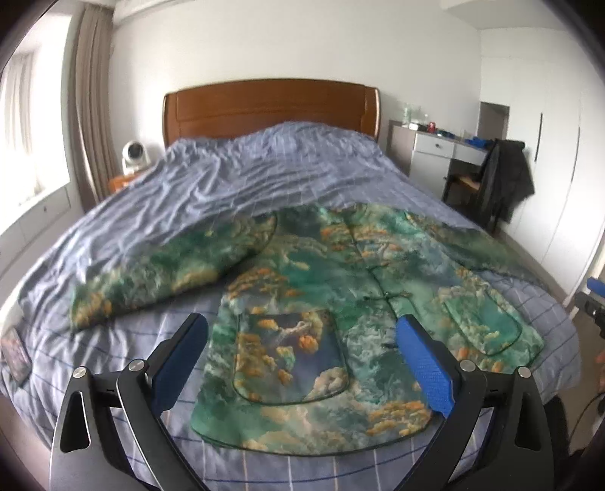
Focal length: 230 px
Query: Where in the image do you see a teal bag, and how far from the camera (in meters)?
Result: Not in view
Query: Give the pixel coordinates of the large green jacket.
Result: [340, 279]
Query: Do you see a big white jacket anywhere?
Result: No
Query: Tell which is farther away: the surface at [345, 125] or the surface at [246, 85].
Result: surface at [345, 125]
